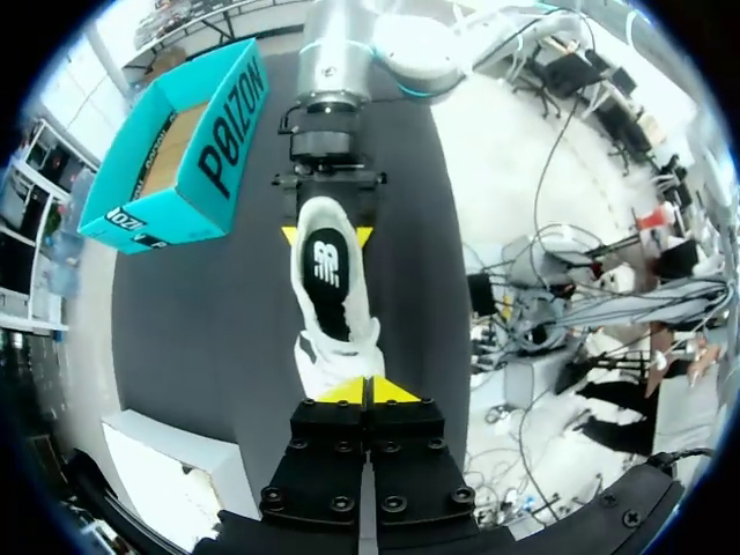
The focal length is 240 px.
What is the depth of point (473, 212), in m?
1.27
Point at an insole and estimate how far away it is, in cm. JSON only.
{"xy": [325, 251], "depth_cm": 30.9}
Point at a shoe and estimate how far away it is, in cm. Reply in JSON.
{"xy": [327, 280], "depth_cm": 30.5}
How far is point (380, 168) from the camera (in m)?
0.39
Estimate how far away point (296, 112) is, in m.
0.40
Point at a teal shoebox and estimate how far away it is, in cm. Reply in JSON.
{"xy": [199, 145], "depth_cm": 21.8}
